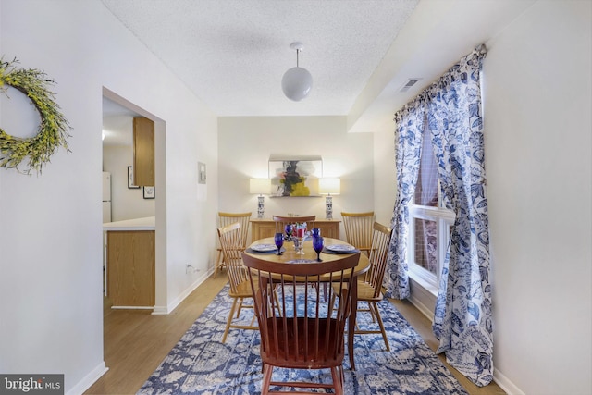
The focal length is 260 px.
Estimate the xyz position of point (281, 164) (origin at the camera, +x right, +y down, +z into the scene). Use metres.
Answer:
(-0.24, -0.56, 4.38)

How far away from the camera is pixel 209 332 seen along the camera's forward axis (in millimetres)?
2367

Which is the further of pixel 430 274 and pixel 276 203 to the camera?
pixel 276 203

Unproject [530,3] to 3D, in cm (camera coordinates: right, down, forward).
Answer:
(126, -105, 141)

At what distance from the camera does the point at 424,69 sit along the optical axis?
2.19 m

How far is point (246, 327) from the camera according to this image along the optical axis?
2.18m

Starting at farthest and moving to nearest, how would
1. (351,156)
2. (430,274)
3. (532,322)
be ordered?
(351,156) > (430,274) > (532,322)

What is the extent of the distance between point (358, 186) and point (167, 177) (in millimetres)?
2903

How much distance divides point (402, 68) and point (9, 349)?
3.03 m

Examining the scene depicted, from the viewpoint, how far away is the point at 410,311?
2799 millimetres

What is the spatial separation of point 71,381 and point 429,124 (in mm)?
3236

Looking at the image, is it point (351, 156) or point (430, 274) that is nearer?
point (430, 274)

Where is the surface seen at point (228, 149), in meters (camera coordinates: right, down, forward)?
(-1.16, -0.82, 4.46)

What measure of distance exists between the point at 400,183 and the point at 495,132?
1414mm

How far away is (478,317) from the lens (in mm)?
1781

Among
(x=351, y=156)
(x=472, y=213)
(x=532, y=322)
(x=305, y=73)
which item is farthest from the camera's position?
(x=351, y=156)

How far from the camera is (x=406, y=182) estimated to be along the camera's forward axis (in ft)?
9.91

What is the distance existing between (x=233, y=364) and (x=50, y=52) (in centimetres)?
227

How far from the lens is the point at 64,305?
5.03 feet

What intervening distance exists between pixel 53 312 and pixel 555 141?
2.84 meters

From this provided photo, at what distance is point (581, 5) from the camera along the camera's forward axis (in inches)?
47.0

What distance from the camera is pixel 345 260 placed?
4.22 feet

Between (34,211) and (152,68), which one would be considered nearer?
(34,211)
